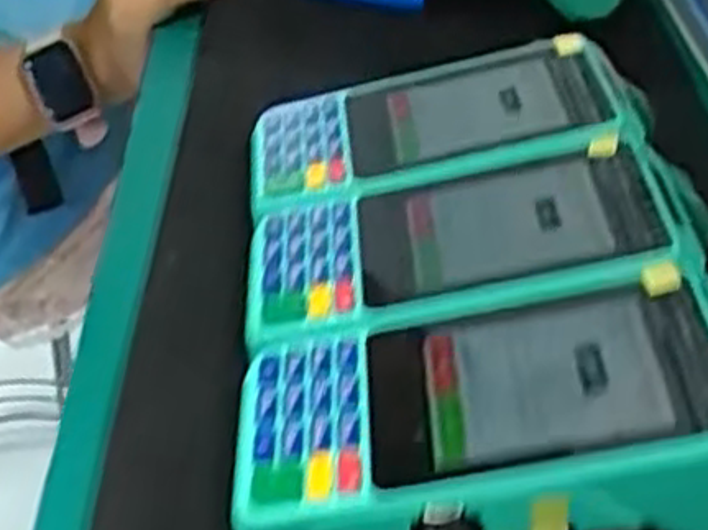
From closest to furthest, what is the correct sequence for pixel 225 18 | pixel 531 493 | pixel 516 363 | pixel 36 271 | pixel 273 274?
pixel 531 493 < pixel 516 363 < pixel 273 274 < pixel 225 18 < pixel 36 271

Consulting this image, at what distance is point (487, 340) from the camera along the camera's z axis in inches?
13.12

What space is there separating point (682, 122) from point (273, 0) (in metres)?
0.217

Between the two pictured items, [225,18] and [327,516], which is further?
[225,18]

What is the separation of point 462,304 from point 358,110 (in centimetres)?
14.4

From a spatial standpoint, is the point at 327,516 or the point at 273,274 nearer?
the point at 327,516

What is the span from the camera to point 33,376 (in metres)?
1.333

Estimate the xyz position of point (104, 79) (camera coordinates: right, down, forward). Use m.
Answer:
(-0.143, -0.107, 0.643)

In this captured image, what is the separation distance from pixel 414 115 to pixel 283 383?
163mm

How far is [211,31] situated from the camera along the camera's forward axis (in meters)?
0.597

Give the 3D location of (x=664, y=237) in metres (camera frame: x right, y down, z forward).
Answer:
(0.097, -0.009, 0.344)

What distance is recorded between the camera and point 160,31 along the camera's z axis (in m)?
0.572

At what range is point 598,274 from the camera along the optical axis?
341 millimetres

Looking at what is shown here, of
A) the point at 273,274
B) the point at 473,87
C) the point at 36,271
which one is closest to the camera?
the point at 273,274

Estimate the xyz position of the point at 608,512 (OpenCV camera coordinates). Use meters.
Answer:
(0.067, 0.065, 0.292)

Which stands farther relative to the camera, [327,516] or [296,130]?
[296,130]

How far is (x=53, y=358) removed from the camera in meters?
1.329

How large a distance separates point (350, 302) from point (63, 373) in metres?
1.057

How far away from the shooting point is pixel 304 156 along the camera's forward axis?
43.9cm

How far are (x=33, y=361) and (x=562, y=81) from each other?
1025mm

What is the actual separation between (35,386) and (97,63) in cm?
77.8

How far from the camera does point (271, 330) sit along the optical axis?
1.176 ft

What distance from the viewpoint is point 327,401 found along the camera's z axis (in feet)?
1.080
